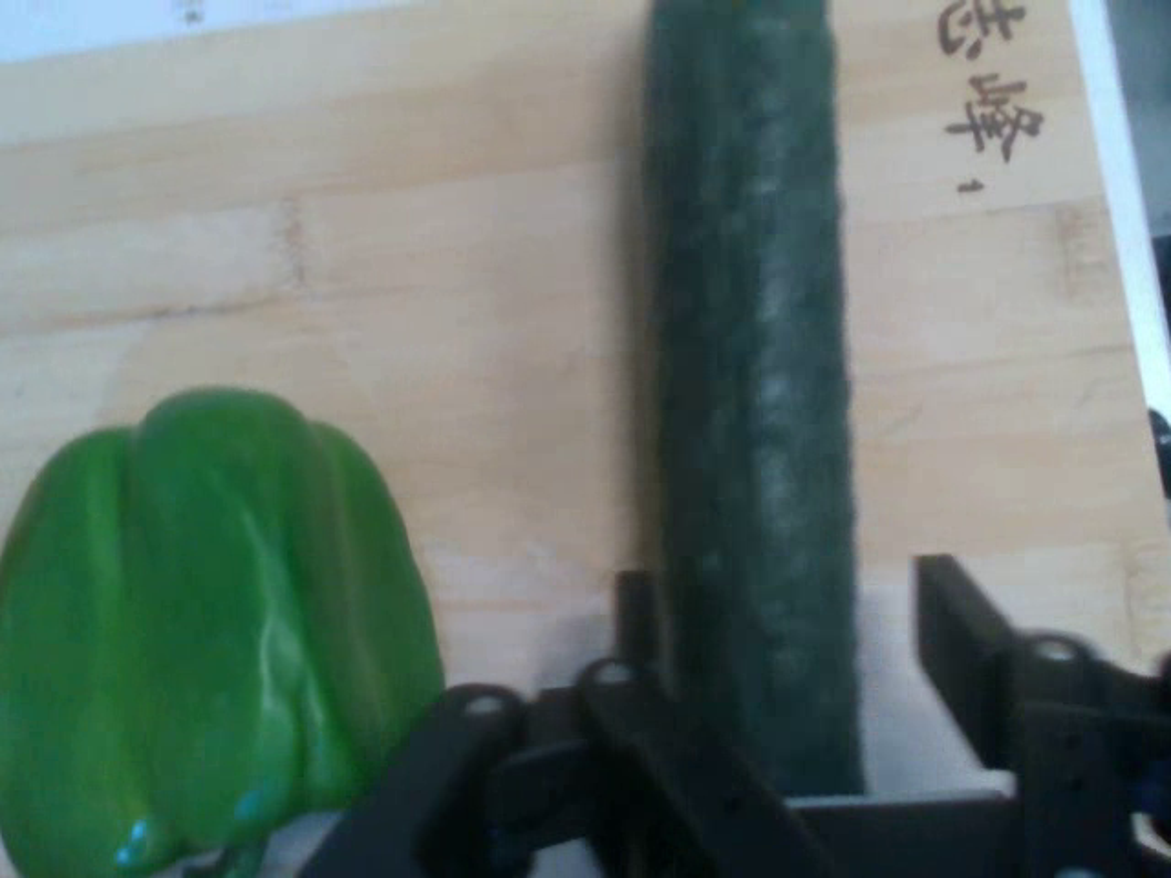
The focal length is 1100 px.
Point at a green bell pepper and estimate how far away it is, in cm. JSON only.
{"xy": [204, 624], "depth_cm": 17.9}
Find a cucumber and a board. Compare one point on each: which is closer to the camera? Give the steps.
Cucumber: pixel (751, 366), depth: about 17.2 cm
Board: pixel (460, 275), depth: about 24.6 cm
Comparison: 17.2 < 24.6
Answer: cucumber
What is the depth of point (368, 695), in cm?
18.8
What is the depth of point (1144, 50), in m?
0.240
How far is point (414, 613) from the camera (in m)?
0.217
